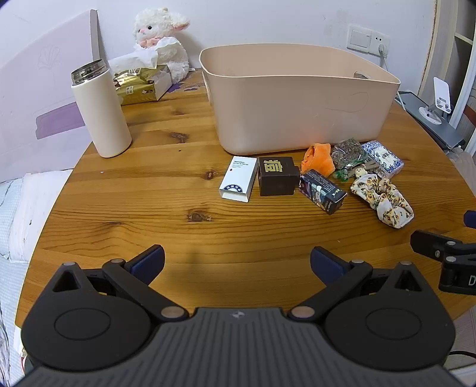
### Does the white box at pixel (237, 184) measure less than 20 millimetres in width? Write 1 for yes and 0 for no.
0

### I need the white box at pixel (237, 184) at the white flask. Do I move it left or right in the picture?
Left

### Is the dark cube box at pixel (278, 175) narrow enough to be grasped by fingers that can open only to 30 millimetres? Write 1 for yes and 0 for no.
0

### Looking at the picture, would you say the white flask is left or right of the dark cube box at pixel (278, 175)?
Left

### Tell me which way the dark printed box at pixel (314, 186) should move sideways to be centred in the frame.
Left

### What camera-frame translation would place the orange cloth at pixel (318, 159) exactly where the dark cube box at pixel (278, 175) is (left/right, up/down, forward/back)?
Left 52 millimetres, then down 22 millimetres, then back 18 millimetres

